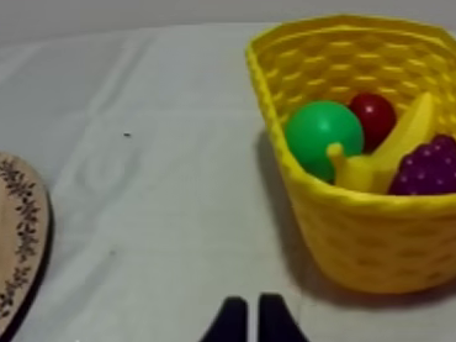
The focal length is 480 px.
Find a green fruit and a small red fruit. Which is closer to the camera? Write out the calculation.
Green fruit: at (322, 124), depth ≈ 34.4 cm
Small red fruit: at (371, 106), depth ≈ 38.7 cm
Compare the depths: 34.4 < 38.7
Closer: green fruit
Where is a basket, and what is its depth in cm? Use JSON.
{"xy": [393, 243], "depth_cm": 25.9}
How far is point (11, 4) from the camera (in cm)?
61.9
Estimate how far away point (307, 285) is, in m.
0.326
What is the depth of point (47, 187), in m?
0.408
